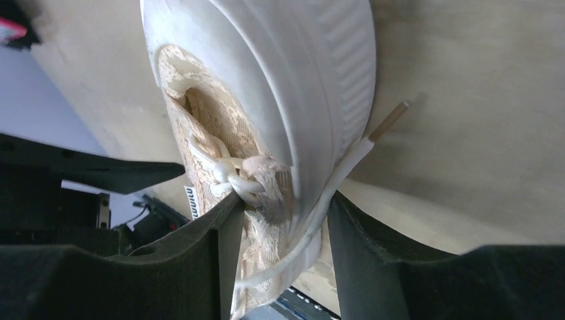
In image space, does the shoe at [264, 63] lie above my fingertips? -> yes
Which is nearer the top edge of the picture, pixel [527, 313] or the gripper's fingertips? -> the gripper's fingertips
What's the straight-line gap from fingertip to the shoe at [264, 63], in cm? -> 8.0 centimetres
